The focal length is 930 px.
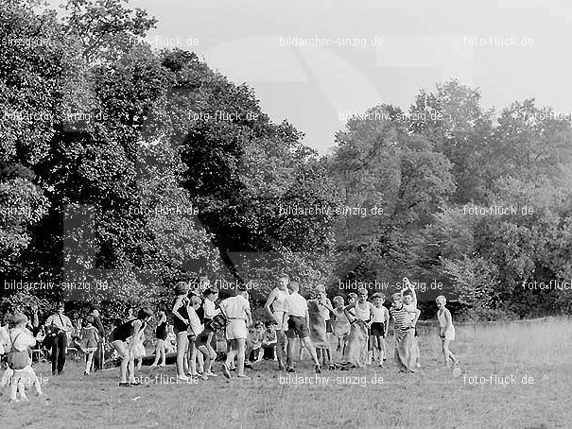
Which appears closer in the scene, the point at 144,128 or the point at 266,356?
the point at 266,356

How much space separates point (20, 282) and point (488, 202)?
2823 cm

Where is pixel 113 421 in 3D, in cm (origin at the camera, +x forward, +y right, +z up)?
(1460, -270, -326)

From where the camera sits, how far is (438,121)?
5436 cm

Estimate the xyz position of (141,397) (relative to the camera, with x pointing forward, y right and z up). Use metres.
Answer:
(16.78, -2.61, -3.30)

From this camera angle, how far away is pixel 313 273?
38.7 meters

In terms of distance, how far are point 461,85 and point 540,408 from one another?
41405 millimetres

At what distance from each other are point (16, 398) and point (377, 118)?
123ft

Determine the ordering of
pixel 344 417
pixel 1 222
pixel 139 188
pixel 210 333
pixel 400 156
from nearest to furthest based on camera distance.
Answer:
pixel 344 417, pixel 210 333, pixel 1 222, pixel 139 188, pixel 400 156

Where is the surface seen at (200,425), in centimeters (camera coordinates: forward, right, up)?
(1416, -129, -321)

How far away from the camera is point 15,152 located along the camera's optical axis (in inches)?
939

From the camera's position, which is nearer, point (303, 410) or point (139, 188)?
point (303, 410)

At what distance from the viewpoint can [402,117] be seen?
53.9m

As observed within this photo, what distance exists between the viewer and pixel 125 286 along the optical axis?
28.2m

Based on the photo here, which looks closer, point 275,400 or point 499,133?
point 275,400

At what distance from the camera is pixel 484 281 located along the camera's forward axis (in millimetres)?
38221

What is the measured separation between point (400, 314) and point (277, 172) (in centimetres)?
1897

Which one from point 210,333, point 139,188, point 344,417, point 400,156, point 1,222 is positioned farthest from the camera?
point 400,156

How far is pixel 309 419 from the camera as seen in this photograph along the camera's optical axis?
1479 centimetres

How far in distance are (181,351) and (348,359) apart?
4.80 metres

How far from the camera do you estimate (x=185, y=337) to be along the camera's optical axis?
18.4 meters

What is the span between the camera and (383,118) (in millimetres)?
52111

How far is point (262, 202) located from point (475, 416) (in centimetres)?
2388
